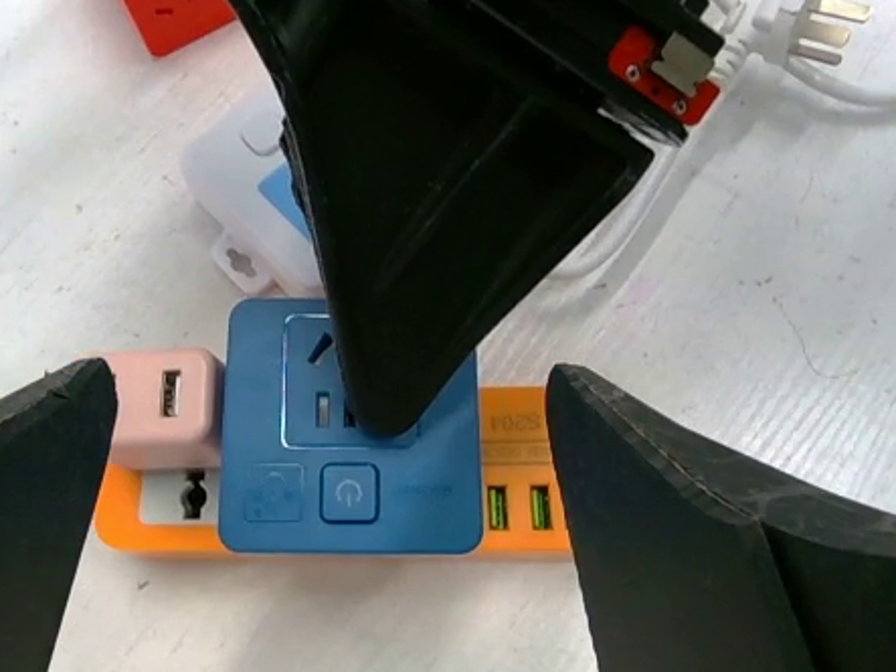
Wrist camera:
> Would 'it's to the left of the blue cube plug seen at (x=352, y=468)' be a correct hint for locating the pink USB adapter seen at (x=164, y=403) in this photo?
Yes.
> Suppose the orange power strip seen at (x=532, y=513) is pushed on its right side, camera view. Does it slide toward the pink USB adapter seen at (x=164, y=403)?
Yes.
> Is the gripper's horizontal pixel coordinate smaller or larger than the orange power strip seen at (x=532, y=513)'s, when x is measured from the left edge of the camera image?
Smaller.
